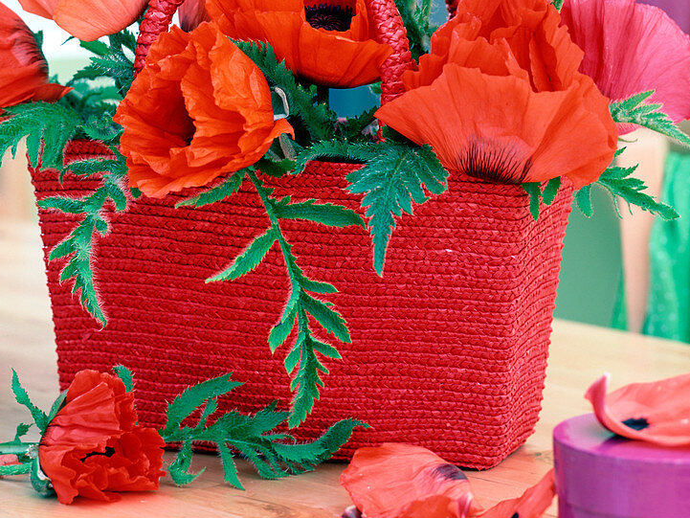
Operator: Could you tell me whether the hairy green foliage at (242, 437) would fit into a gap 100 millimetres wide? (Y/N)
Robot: Y.
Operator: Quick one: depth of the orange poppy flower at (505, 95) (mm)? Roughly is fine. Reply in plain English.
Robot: About 912 millimetres from the camera.
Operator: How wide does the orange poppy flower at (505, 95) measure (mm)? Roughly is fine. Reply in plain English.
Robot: The orange poppy flower at (505, 95): about 102 millimetres.
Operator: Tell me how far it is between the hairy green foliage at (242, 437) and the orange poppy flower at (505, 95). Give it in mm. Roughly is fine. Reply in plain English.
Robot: That's roughly 267 millimetres.
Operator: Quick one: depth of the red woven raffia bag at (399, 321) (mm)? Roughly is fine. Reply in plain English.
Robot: Roughly 1029 millimetres.
